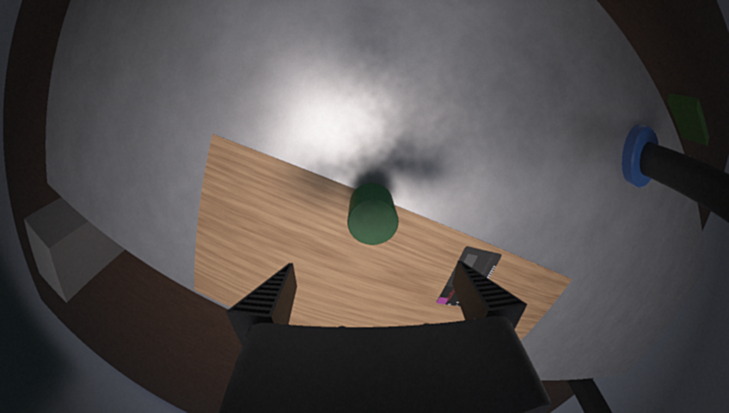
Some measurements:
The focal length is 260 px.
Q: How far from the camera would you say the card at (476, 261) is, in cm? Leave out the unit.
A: 28
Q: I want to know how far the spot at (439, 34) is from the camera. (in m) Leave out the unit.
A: 0.19
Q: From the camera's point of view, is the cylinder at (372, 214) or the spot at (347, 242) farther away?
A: spot at (347, 242)
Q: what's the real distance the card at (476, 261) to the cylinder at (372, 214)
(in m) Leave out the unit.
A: 0.15
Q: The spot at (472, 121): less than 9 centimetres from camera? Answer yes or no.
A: No
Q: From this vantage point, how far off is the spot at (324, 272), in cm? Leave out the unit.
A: 28
